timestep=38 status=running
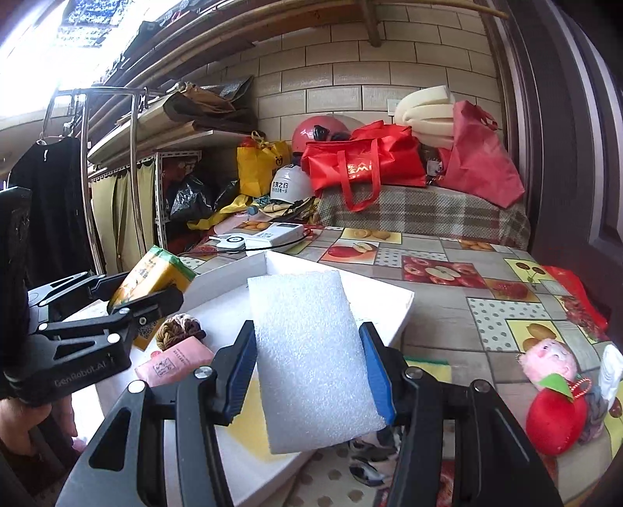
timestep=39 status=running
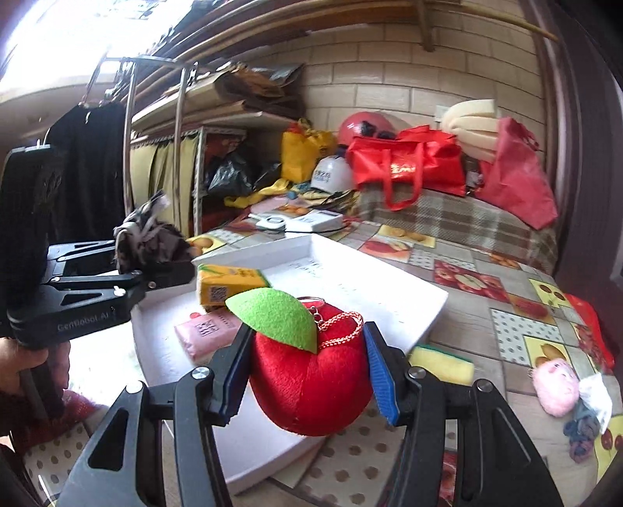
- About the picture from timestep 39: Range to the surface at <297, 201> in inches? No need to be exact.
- 36 inches.
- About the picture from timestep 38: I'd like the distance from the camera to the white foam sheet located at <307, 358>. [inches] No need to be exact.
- 4 inches.
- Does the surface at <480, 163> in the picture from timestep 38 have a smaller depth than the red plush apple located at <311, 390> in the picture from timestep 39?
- No.
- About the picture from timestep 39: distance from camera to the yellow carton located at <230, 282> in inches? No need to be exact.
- 9 inches.
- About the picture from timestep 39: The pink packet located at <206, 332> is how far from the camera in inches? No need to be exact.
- 7 inches.
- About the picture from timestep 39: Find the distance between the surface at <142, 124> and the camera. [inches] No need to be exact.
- 39 inches.
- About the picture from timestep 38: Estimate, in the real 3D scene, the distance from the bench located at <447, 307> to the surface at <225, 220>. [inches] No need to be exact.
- 38 inches.
